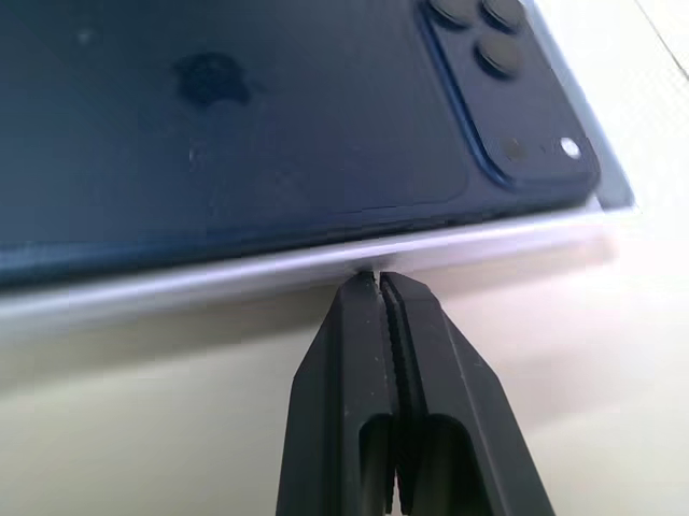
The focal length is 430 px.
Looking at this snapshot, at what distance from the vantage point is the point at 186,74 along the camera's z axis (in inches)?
3.43

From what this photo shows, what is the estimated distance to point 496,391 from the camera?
0.207 feet

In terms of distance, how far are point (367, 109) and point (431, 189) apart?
24 millimetres

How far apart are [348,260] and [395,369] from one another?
3.0cm

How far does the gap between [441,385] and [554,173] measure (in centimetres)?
7.3

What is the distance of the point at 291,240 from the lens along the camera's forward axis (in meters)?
0.08

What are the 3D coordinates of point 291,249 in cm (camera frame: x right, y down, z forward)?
(-1.0, -0.1, 8.5)

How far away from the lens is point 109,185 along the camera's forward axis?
0.07m

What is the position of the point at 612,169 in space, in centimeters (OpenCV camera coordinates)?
(8.6, -2.8, 13.3)

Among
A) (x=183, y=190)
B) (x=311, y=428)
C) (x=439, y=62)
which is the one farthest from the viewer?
(x=439, y=62)

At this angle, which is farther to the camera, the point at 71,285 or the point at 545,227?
the point at 545,227

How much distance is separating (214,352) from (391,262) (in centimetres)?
4.5

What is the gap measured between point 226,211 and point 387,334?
3.7 centimetres

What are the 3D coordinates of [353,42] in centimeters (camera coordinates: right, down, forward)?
(0.4, -5.3, 10.5)

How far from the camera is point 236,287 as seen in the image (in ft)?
0.29

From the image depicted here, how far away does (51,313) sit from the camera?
0.08 meters

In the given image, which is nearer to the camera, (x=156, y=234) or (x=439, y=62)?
(x=156, y=234)

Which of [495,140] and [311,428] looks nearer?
[311,428]

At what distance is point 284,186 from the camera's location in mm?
84

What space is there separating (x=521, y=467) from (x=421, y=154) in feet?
0.22

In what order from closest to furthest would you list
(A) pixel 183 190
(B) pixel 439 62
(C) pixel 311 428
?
1. (C) pixel 311 428
2. (A) pixel 183 190
3. (B) pixel 439 62

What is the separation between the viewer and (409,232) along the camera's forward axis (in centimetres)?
9.4

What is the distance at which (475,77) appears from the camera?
0.11m
